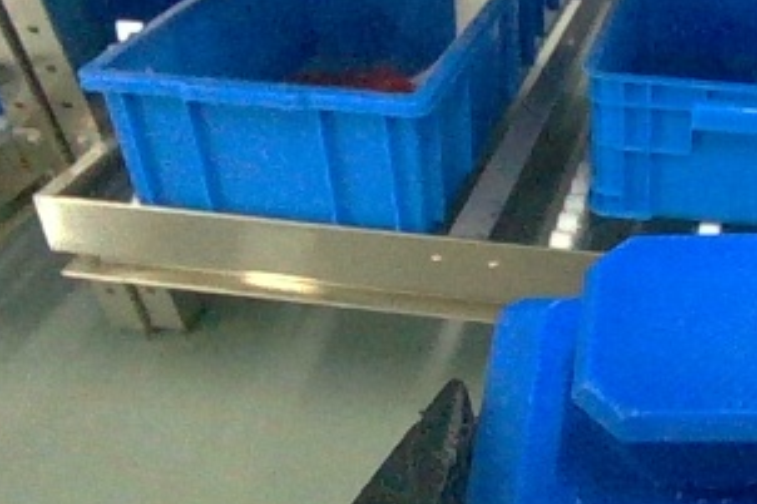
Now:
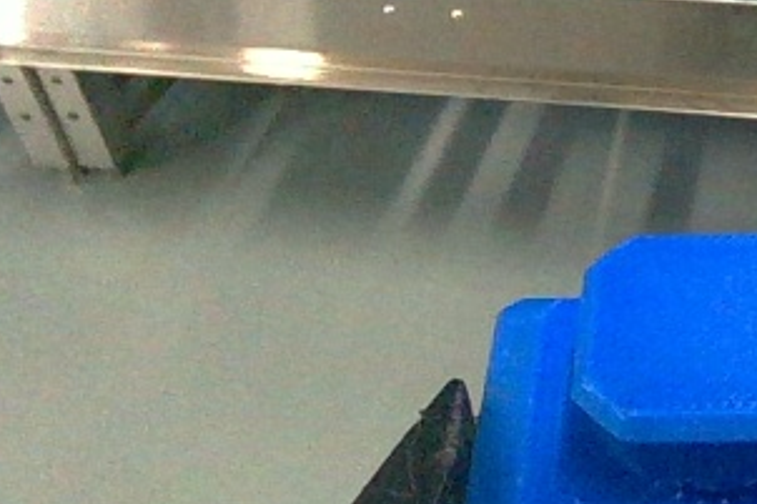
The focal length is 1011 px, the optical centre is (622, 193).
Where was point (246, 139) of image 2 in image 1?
hidden
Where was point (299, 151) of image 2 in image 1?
[343, 308]
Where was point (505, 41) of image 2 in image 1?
[532, 286]
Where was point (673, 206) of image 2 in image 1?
hidden
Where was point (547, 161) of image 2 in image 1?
hidden
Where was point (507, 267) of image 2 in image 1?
hidden
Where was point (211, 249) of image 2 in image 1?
[272, 408]
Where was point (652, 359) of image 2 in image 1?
on the gripper
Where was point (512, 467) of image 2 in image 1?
on the gripper
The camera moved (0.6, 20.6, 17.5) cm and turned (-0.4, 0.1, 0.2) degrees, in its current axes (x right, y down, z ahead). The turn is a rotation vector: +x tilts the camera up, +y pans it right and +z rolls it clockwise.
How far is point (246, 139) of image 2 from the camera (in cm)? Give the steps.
Same point in image 1: hidden, so can't triangulate
Depth ≈ 127.1 cm
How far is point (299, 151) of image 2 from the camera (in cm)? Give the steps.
Same point in image 1: (343, 308)
Lens distortion: small
Without the rotation = (343, 308) rotated by (0.4, -0.1, -0.2) degrees = (342, 302)
Disparity in y = 302 − 151 = 151 px
Pixels from centre = 302 − 193 = 109 px
Depth = (focal length × move down − pixels from centre × move ahead) ÷ disparity = (1011 × 20.6 − 109 × 17.5) ÷ 151 = (20826.6 − 1907.5) ÷ 151 = 18919.1 ÷ 151 = 125.3 cm
